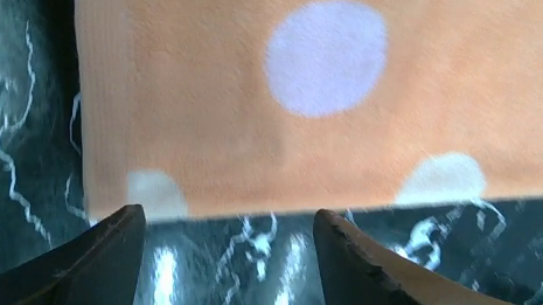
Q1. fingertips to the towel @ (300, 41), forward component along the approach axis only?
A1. 4.9 centimeters from the fingertips.

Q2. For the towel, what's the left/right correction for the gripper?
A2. About 2.4 centimeters right.

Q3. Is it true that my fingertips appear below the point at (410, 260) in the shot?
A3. No.

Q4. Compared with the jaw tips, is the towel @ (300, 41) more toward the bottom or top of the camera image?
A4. The towel @ (300, 41) is nearer the top of the camera image than the jaw tips.

